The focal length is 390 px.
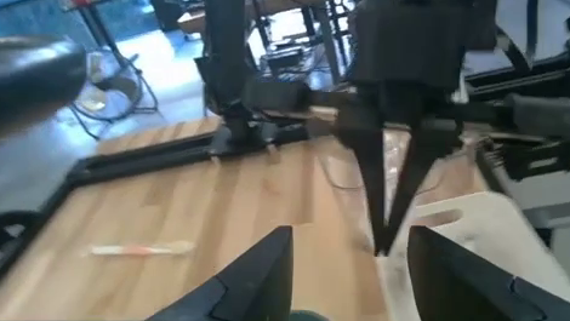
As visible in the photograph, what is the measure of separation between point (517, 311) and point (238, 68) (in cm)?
61.4

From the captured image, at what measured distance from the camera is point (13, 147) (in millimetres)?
3692

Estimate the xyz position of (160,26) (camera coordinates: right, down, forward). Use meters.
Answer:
(-1.317, -1.439, 4.356)

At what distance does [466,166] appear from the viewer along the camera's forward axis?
53.9 cm

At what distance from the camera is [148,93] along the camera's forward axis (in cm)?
360.1

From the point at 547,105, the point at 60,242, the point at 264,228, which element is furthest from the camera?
the point at 60,242

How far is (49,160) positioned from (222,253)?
321.8 centimetres

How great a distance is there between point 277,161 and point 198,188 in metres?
0.142

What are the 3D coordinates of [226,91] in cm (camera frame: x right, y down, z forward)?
(-9.5, -11.3, 66.1)

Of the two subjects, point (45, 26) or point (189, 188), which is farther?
point (45, 26)

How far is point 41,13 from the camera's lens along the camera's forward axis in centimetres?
447.9

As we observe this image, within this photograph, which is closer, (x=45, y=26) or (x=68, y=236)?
(x=68, y=236)

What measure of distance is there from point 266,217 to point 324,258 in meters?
0.128

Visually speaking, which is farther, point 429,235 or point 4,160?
point 4,160

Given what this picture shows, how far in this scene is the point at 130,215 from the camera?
68.2cm

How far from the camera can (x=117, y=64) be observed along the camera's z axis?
3492 millimetres

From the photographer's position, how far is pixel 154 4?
425.0cm

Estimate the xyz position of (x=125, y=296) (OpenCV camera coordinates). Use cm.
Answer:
(-20.6, 17.7, 52.7)

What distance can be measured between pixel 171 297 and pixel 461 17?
18.32 inches

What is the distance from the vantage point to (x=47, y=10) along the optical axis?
14.628 ft

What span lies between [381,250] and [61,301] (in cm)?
50.2

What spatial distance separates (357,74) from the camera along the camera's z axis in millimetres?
182

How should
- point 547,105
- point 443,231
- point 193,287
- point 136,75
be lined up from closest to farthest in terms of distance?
point 547,105 → point 443,231 → point 193,287 → point 136,75
